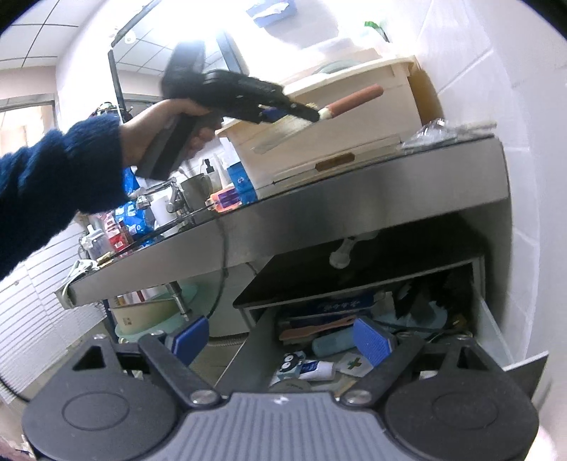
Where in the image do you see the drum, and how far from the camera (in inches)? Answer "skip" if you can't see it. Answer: skip
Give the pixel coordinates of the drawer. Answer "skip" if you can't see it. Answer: (x=493, y=330)
